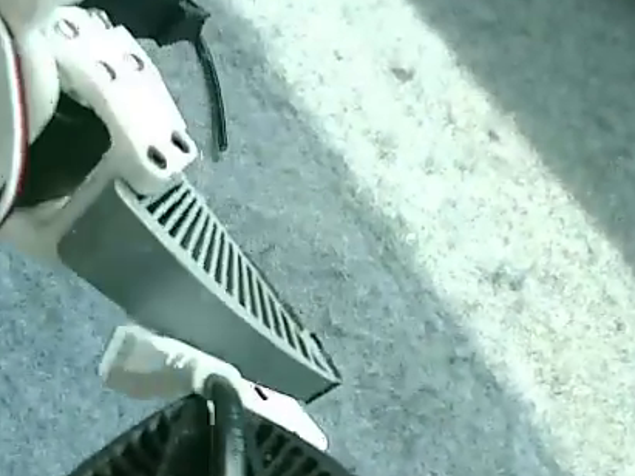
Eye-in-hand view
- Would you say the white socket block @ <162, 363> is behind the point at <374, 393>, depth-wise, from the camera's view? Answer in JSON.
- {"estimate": false}
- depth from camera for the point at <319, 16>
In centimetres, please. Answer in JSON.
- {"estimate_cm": 33.5}
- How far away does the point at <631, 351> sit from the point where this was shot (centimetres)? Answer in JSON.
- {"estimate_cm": 30.8}
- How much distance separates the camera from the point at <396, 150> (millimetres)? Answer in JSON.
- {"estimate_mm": 319}
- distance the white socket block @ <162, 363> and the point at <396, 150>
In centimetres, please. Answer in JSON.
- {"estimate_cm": 19.4}
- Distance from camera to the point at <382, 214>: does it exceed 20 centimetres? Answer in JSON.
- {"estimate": true}
